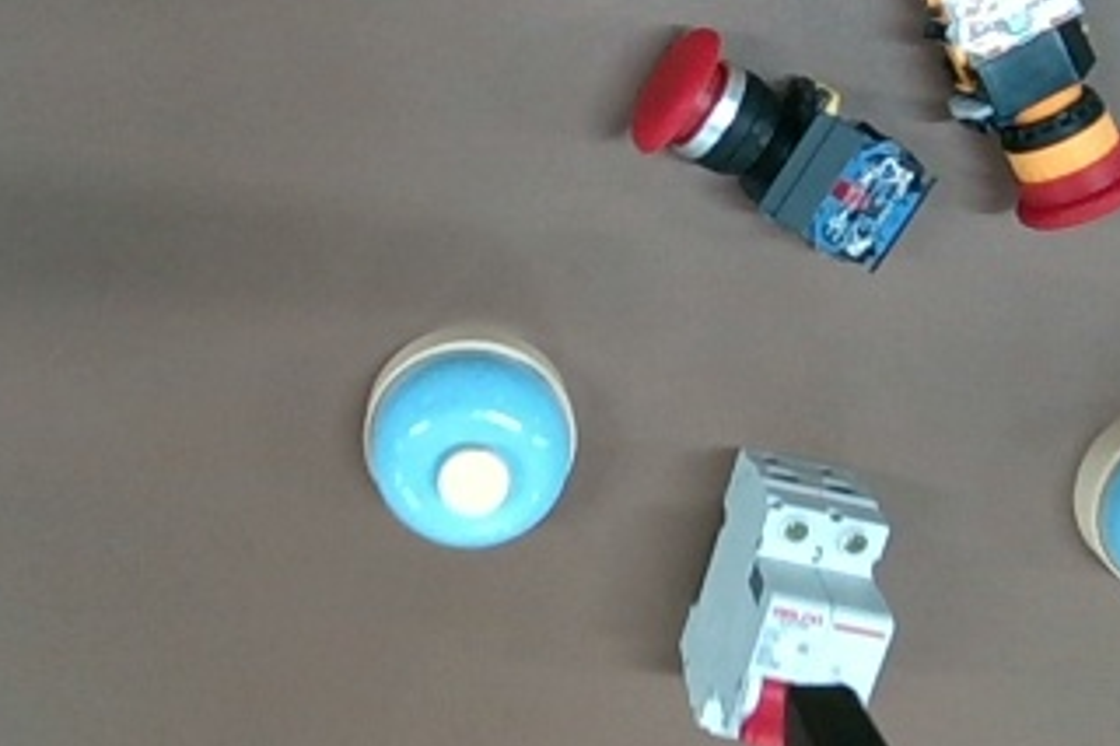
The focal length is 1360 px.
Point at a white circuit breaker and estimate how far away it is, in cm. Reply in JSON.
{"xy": [789, 614], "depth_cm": 36.7}
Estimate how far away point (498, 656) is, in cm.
44.2
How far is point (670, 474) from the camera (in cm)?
42.5
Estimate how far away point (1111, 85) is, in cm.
39.2
